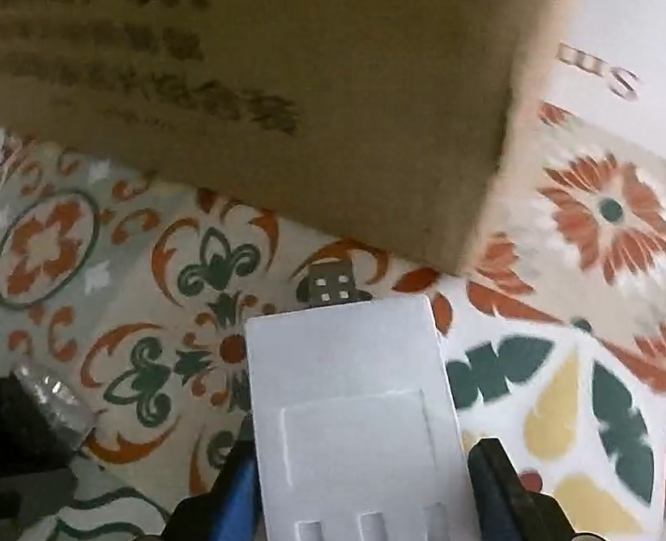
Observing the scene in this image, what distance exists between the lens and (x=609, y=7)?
224 millimetres

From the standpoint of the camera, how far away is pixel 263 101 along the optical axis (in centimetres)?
10.9

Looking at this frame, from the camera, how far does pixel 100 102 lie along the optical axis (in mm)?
141

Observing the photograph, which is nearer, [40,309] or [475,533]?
[475,533]

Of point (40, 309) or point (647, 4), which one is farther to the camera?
point (647, 4)

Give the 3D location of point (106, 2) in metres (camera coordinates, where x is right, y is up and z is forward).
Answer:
(-0.053, 0.064, 0.097)

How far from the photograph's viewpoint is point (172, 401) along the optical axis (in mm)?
137

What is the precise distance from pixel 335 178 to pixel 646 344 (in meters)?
0.107

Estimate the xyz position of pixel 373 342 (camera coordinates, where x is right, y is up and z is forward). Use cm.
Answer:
(1.0, -1.7, 11.9)

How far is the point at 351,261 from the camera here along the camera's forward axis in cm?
15.3

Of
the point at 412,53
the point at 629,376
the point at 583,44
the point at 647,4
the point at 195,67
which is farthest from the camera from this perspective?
the point at 647,4

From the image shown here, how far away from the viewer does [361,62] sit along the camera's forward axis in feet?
0.282

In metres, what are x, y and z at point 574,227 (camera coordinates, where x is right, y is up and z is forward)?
(0.081, 0.016, 0.155)

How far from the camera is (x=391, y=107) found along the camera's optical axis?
0.093 metres

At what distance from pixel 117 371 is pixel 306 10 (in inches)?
4.57

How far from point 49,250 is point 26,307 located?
23 millimetres

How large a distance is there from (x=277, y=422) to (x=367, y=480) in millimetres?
25

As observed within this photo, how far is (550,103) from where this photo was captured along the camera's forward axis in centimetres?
18.4

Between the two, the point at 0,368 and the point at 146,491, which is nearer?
the point at 146,491

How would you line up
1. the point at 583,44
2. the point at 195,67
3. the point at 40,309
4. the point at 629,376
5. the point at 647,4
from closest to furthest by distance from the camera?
the point at 195,67 → the point at 629,376 → the point at 40,309 → the point at 583,44 → the point at 647,4

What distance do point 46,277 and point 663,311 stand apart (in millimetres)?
215

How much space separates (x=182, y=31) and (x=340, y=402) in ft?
0.300

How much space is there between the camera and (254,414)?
0.113m
